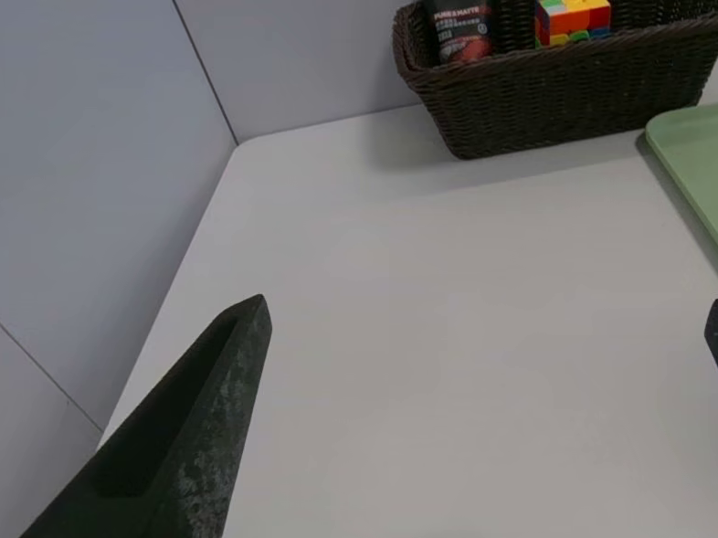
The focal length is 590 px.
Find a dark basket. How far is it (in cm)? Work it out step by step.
Pixel: (557, 100)
Edge pixels: (406, 82), (710, 71)
Apparent size = √((710 − 406)² + (82 − 71)²) = 304 px
Real size ≈ 26.0 cm
Distance = focal length × real size ÷ apparent size = 590 × 26.0 ÷ 304 = 50.5 cm
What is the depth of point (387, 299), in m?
0.431
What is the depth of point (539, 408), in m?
0.334
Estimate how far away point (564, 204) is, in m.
0.479
